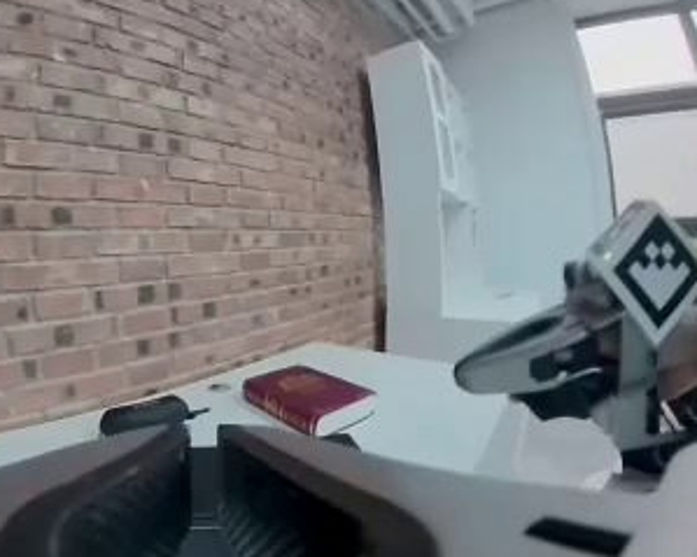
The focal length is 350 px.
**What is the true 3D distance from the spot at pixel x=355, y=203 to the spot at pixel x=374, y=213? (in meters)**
Approximately 0.177 m

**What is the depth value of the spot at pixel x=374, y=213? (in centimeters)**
Approximately 165.6 cm

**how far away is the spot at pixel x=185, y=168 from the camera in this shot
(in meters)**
Approximately 0.743 m

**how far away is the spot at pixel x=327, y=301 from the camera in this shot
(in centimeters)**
Approximately 132.4 cm

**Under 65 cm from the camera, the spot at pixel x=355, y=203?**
No

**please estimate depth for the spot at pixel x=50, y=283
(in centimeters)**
Approximately 47.5 cm

